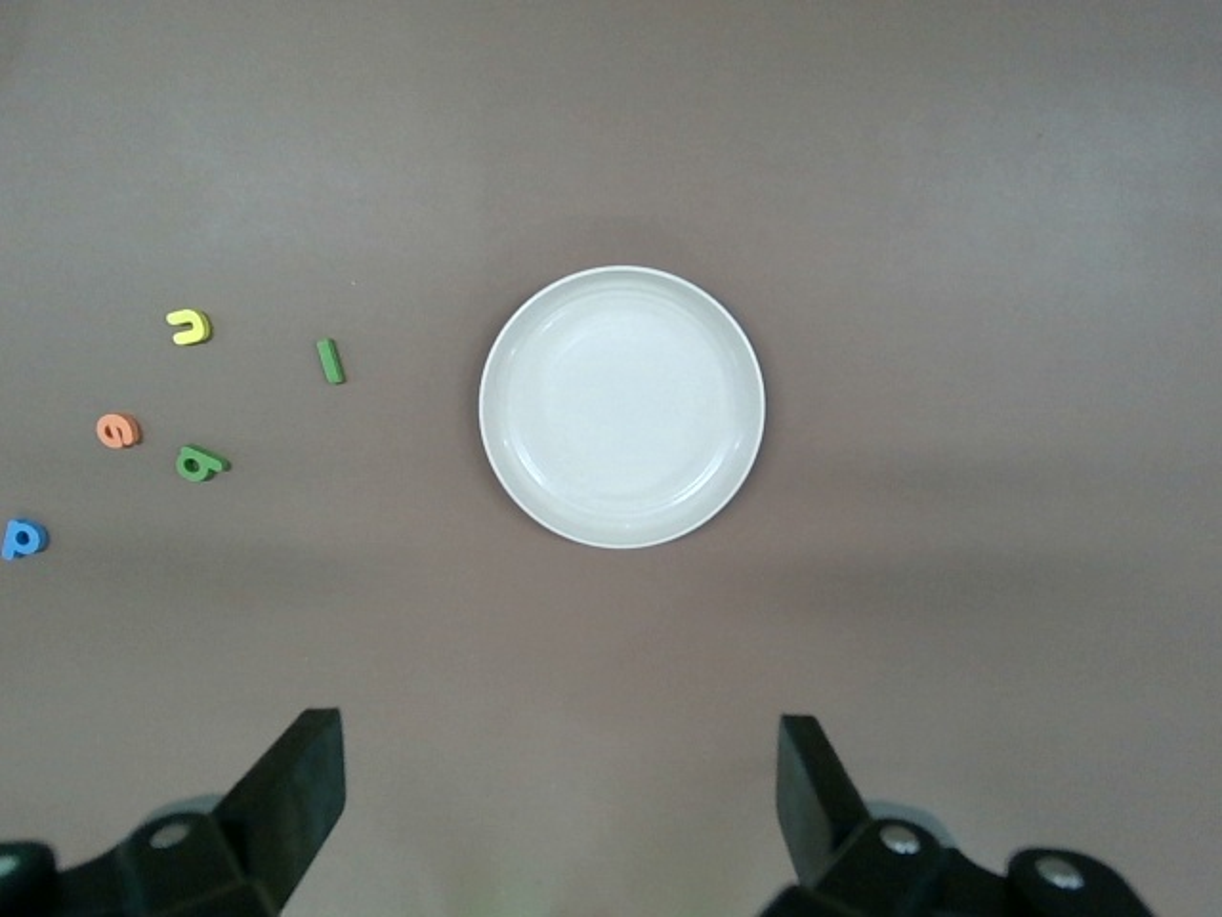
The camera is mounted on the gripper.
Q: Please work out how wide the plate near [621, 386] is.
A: 19.8 cm wide.
